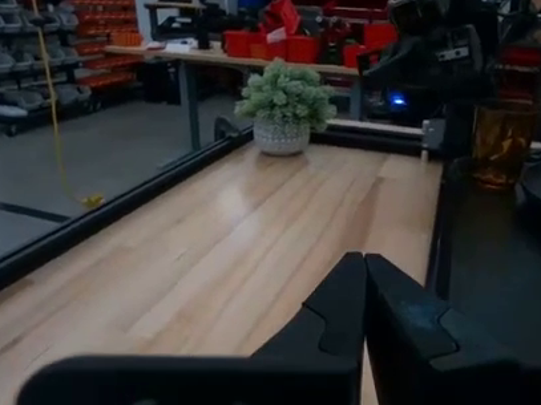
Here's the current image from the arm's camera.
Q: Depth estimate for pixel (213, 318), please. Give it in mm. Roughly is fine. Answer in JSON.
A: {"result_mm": 346}
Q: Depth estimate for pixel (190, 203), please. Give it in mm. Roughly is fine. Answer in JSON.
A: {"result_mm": 540}
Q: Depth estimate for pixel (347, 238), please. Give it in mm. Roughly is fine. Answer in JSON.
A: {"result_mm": 456}
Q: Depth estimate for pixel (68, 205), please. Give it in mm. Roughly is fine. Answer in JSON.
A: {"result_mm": 2858}
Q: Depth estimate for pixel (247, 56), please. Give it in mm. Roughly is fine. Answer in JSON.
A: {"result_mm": 3175}
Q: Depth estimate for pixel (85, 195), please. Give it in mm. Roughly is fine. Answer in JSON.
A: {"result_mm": 2979}
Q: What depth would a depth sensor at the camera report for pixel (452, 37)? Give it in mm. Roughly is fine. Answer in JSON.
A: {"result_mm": 489}
